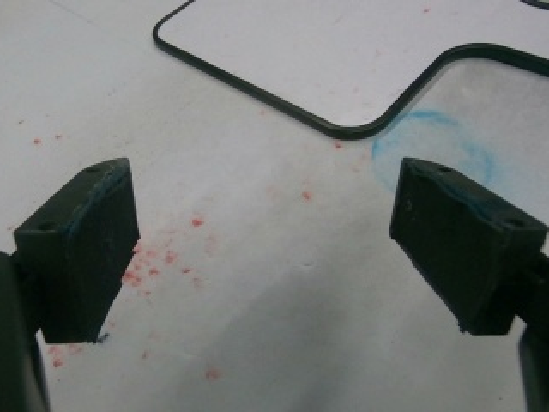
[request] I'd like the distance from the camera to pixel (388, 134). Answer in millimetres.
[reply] ~166 mm
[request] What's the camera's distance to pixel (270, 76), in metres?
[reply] ~0.190 m
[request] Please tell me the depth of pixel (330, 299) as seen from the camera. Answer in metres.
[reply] ~0.129 m
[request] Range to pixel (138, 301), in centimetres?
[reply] ~13.6 cm
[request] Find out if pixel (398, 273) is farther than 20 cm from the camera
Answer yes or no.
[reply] no
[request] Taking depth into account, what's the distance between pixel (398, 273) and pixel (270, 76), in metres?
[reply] ~0.116 m
